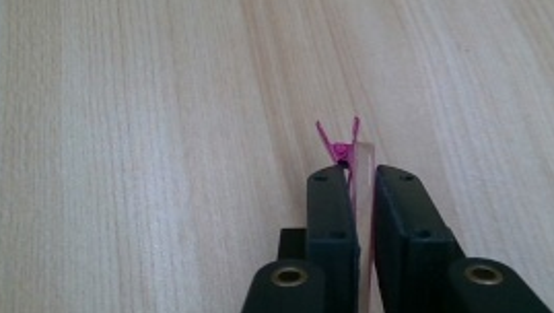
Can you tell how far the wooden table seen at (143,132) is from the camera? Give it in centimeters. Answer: 14.2 centimeters or so.
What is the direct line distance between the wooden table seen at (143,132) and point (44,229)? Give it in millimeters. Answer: Just about 39 millimeters.
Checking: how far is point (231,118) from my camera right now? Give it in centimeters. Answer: 14.3 centimeters or so.
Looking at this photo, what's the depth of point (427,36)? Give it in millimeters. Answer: About 152 millimeters from the camera.
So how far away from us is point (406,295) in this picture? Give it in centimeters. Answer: It's roughly 7.4 centimeters from the lens.
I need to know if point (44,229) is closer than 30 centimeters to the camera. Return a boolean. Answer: true
